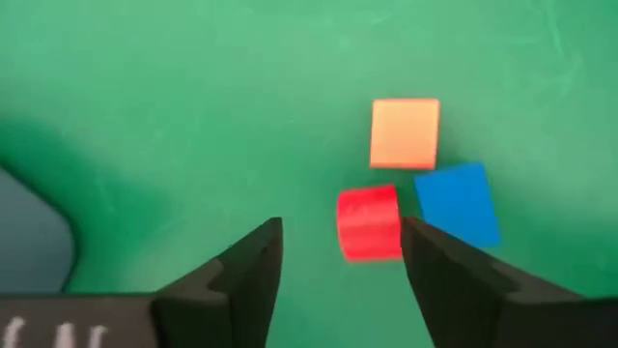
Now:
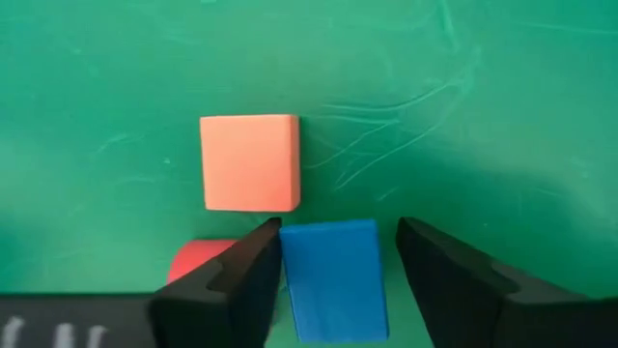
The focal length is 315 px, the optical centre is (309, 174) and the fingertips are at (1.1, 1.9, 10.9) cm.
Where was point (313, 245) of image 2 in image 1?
[438, 184]
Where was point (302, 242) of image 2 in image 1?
[430, 184]
